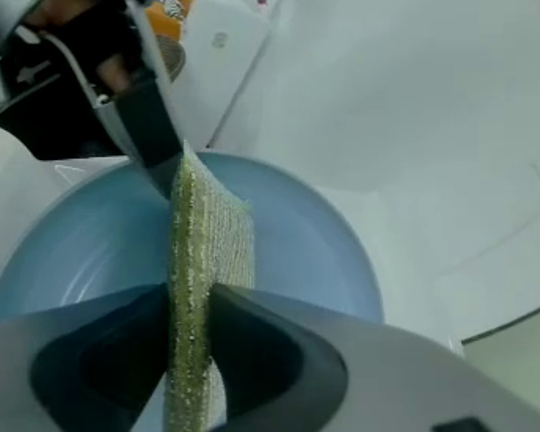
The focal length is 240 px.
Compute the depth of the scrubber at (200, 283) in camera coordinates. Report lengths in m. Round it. 0.10
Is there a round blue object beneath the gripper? Yes
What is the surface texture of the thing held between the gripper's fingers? Ribbed and woven, with sparkly flecks
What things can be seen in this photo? A greenish scrubber, a blue plate or dish, gripper fingers, a black and grey device, a white surface
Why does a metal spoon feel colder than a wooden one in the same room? Metal conducts heat away from your hand faster than wood does.
